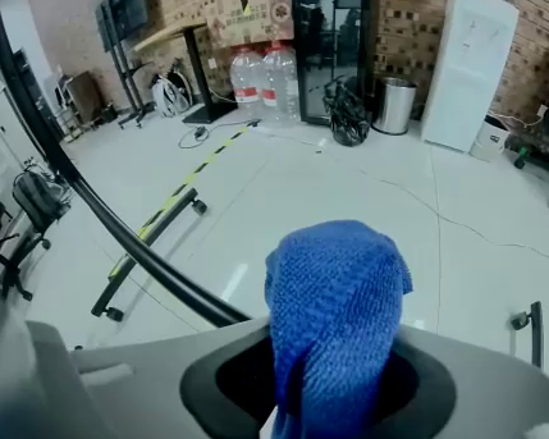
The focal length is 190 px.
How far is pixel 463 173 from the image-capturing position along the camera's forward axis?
636 mm

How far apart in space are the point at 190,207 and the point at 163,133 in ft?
3.850

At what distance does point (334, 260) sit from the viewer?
6.9cm

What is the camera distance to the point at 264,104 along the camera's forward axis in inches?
45.53

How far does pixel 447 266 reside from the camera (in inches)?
16.78

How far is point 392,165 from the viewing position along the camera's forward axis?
758 millimetres

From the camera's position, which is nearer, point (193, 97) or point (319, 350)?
point (319, 350)

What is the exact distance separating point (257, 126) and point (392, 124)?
82.3 centimetres

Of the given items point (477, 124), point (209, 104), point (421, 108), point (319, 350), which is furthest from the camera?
point (209, 104)

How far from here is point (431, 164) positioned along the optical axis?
2.342ft

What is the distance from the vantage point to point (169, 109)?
1.802 metres

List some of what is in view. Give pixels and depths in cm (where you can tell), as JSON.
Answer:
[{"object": "cloth", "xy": [333, 323], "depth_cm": 6.0}, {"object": "bar", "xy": [129, 239]}]

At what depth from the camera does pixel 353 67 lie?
30.00 inches

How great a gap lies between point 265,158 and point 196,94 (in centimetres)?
161.0

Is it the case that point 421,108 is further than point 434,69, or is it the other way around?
point 421,108

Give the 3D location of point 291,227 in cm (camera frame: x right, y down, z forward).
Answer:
(5.5, 2.6, 65.6)

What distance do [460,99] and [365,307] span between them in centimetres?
115.2

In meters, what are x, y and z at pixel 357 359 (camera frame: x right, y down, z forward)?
(0.028, 0.051, 0.056)
